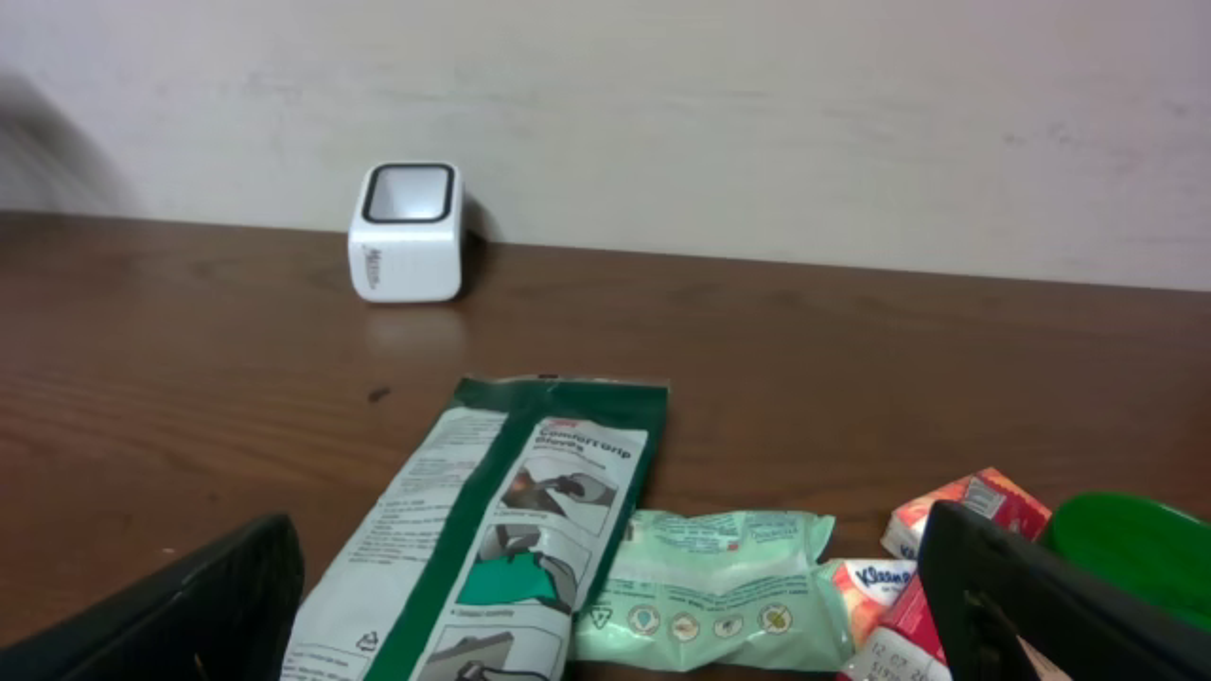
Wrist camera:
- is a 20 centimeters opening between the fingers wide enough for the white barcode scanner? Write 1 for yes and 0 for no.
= 1
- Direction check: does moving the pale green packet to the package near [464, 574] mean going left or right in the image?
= left
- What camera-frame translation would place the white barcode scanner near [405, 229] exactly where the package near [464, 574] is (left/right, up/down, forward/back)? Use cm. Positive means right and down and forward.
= 9.8, 18.5, -23.4
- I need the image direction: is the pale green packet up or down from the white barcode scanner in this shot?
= down
